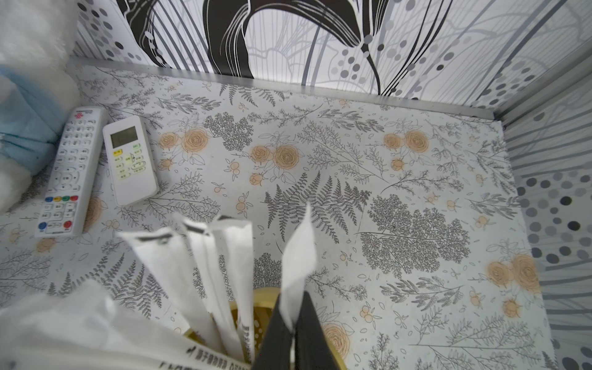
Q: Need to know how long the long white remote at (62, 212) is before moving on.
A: ~17.7 cm.
